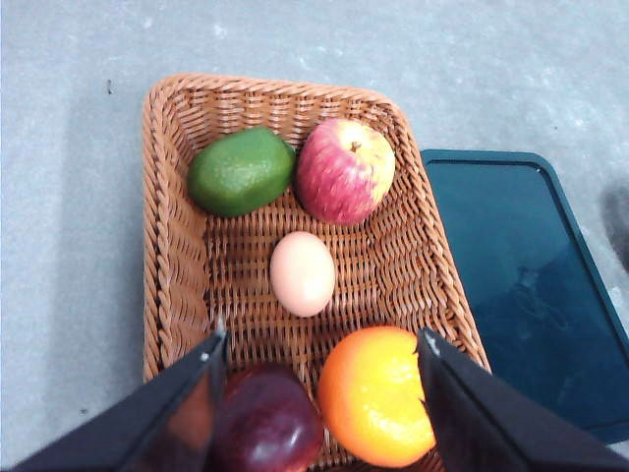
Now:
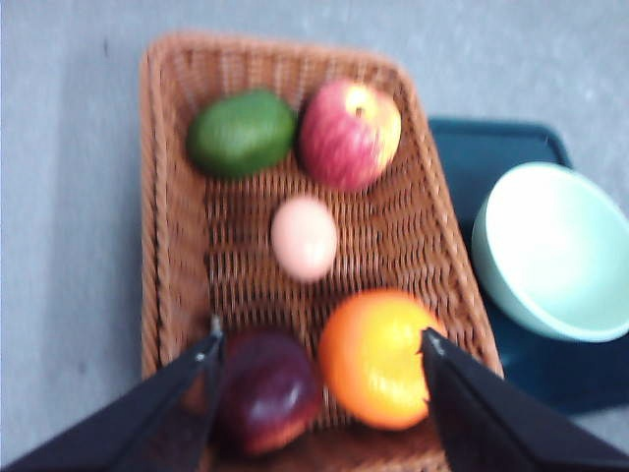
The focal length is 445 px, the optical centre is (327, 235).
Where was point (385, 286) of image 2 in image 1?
[383, 321]
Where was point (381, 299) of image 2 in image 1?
[380, 334]
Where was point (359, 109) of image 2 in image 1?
[354, 145]
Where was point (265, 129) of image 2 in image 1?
[264, 166]
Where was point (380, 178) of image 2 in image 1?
[376, 211]
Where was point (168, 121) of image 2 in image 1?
[169, 159]
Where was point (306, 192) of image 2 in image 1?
[304, 227]
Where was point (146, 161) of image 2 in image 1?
[148, 202]
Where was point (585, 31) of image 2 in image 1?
[573, 61]
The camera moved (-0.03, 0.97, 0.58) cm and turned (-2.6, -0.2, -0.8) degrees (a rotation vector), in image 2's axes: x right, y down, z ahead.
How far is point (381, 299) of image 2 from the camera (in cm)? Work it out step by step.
Match in image 1: (380, 334)
Lens distortion: small
Corrected for the turn = (380, 334) rotated by (2.6, 0.2, 0.8) degrees = (380, 314)
Shift in y = 314 - 299 = 15 px
Pixels from centre = 314 - 235 = 79 px
Depth = (focal length * move down - pixels from centre * move ahead) / shift = (445 * 0.97 - 79 * 0.58) / 15 = (431.65 - 45.82) / 15 = 385.83 / 15 = 25.7 cm
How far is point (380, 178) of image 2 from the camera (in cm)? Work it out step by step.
Match in image 1: (376, 211)
Lens distortion: small
Corrected for the turn = (376, 211) rotated by (2.6, 0.2, 0.8) degrees = (378, 191)
Shift in y = 191 - 178 = 13 px
Pixels from centre = 191 - 235 = -44 px
Depth = (focal length * move down - pixels from centre * move ahead) / shift = (445 * 0.97 - (-44) * 0.58) / 13 = (431.65 - (-25.52)) / 13 = 457.17 / 13 = 35.2 cm
